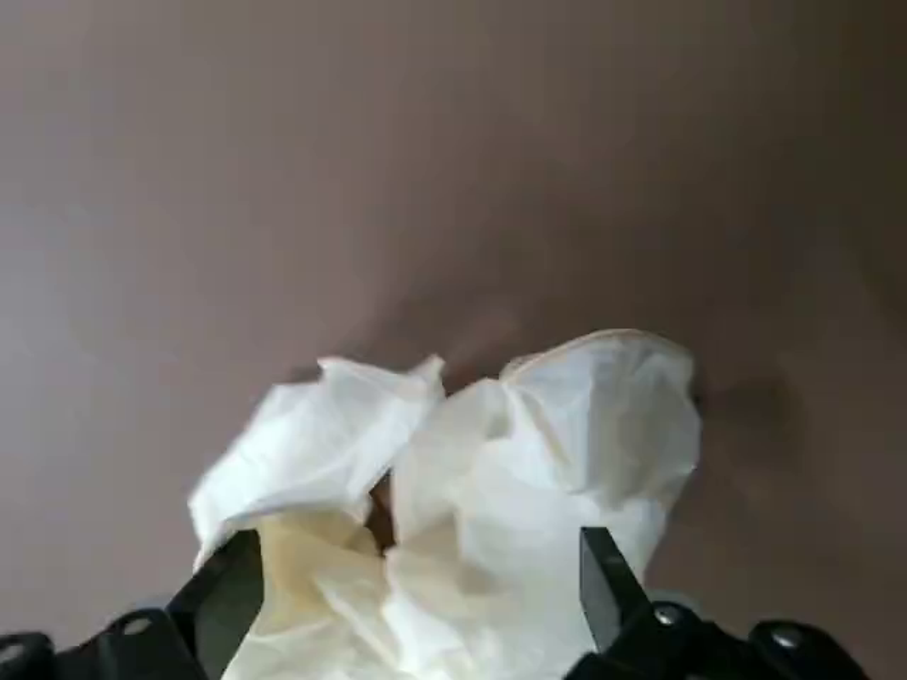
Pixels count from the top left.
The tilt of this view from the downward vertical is 8 deg.
